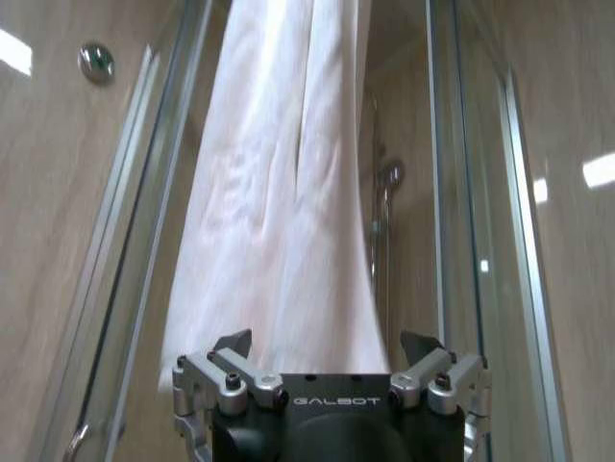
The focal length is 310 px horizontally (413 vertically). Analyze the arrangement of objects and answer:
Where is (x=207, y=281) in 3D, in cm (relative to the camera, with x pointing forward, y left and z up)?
(33.2, 10.9, -3.6)

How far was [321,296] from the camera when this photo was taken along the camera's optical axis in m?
0.288

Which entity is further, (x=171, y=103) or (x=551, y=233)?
(x=551, y=233)

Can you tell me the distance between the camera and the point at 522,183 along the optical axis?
33.91 inches

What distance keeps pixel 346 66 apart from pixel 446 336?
1.156ft

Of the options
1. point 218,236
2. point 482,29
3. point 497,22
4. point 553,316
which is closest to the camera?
point 218,236

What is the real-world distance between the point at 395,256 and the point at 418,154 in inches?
12.45

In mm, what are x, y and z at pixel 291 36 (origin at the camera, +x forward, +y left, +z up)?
(445, 27, 213)

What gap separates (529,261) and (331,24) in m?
0.709

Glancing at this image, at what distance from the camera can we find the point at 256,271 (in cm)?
31.9

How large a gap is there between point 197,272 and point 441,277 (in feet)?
1.323

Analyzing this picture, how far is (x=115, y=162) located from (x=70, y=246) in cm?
22.5

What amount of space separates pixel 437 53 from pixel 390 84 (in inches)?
29.03

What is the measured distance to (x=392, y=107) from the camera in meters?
1.362

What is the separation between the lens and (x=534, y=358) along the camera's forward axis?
29.48 inches

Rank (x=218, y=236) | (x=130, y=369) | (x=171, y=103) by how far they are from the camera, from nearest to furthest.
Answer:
(x=218, y=236) < (x=130, y=369) < (x=171, y=103)

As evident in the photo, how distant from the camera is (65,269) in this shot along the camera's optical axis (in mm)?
841

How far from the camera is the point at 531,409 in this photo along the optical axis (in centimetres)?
72.9

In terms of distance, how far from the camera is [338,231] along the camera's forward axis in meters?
0.323

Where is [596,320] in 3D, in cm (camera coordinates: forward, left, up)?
(70.7, -64.5, -14.4)

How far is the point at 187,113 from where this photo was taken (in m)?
0.652

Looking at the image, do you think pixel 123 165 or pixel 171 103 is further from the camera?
pixel 123 165
